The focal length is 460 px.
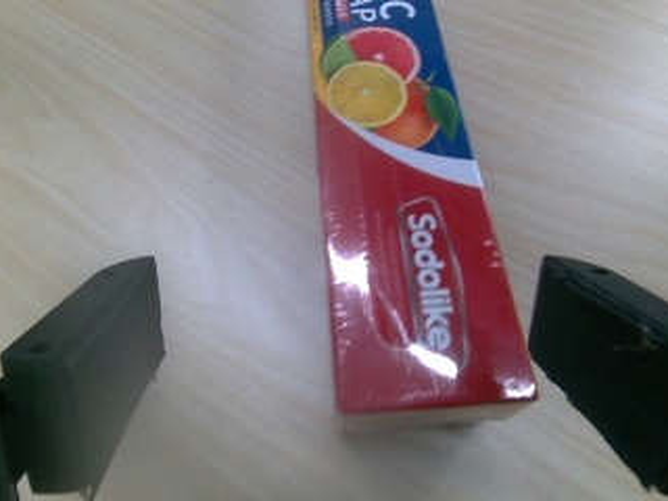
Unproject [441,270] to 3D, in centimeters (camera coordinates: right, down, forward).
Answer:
(3.0, 0.6, 13.2)

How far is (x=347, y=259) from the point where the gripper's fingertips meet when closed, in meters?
0.021

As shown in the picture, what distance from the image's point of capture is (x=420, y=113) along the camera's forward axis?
0.157 metres

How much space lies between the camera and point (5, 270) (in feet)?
0.630

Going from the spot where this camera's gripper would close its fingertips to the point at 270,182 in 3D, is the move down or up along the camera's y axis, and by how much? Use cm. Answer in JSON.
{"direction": "up", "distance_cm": 3.8}

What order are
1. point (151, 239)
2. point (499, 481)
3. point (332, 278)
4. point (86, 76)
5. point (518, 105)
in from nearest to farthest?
point (332, 278), point (499, 481), point (151, 239), point (518, 105), point (86, 76)

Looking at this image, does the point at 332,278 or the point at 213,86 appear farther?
the point at 213,86

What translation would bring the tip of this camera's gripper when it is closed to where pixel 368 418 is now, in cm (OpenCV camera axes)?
(0.8, 3.9, 1.1)

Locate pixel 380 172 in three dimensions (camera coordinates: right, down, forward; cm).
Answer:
(1.5, -2.5, 14.6)

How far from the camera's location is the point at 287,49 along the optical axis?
0.806ft

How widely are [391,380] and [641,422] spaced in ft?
0.186

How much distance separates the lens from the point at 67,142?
223 mm

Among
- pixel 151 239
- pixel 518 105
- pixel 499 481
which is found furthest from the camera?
pixel 518 105

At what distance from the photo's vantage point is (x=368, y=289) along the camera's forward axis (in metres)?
0.130

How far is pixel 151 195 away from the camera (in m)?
0.207

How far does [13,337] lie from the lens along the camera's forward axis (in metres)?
0.178

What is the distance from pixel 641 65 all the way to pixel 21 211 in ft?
1.010

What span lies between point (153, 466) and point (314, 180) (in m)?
0.132

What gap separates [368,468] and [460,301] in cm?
7.0

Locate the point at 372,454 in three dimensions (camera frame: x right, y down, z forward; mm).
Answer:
(13, 70, 157)

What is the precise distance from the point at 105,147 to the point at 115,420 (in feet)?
0.606

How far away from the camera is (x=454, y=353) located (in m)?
0.122

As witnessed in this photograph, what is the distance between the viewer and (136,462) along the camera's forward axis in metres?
0.156

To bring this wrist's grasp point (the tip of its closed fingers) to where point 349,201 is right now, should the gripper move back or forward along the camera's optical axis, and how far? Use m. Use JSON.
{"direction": "forward", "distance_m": 0.029}

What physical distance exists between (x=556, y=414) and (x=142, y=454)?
0.480ft

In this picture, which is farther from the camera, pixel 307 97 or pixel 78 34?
pixel 78 34

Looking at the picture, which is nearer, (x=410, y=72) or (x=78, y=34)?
(x=410, y=72)
